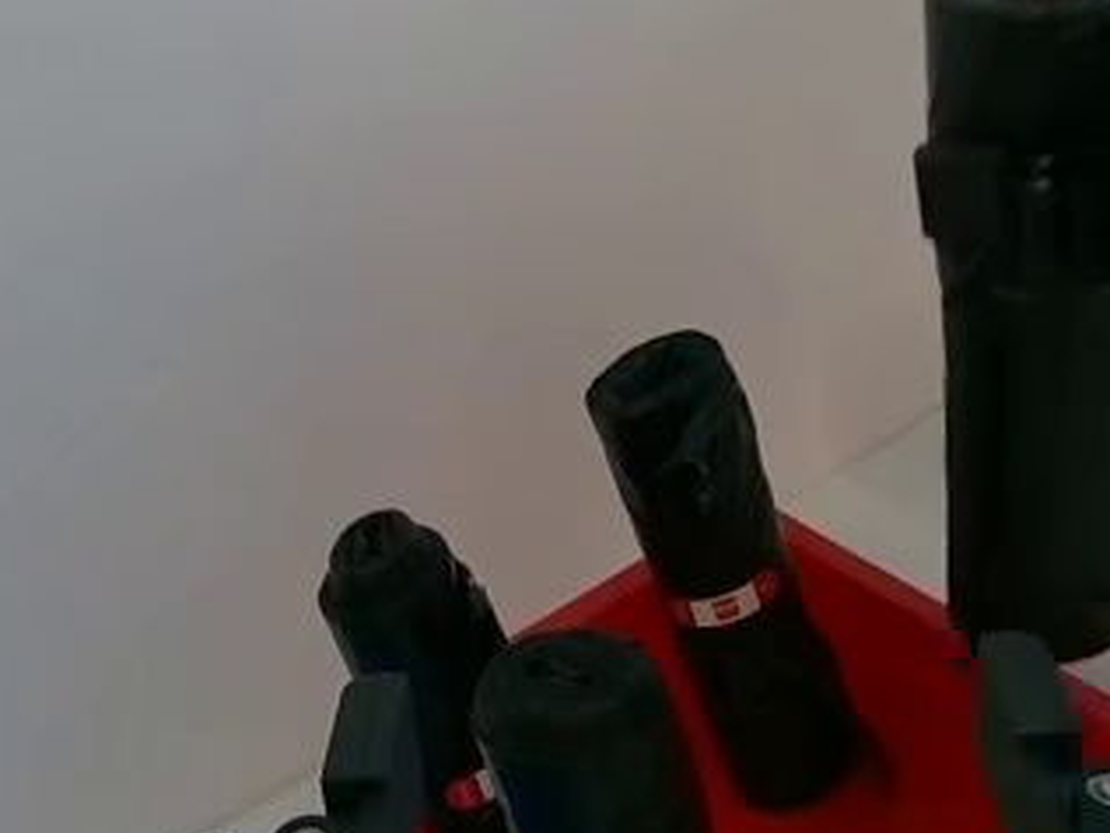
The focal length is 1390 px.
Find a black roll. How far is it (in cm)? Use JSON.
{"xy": [670, 407], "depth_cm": 39.4}
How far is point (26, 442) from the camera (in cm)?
47.0
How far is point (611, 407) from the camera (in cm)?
39.9
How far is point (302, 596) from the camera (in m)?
0.53
